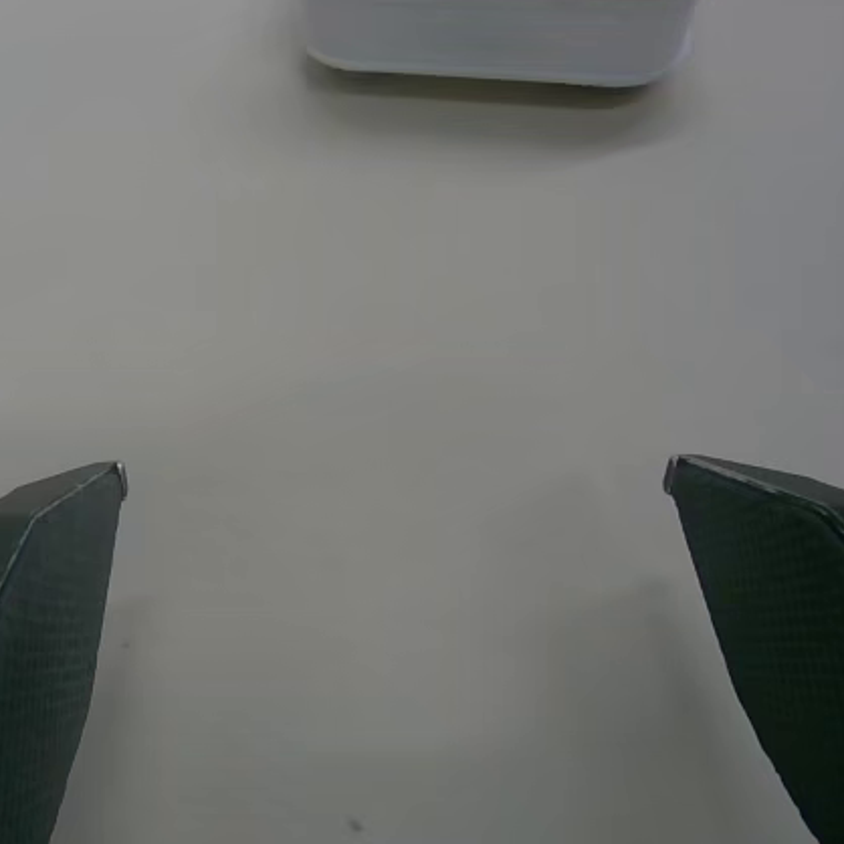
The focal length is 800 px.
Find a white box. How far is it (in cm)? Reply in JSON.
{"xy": [509, 13], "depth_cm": 15.1}
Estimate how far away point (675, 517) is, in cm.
10.7
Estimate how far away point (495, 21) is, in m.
0.15
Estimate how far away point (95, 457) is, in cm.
12.2
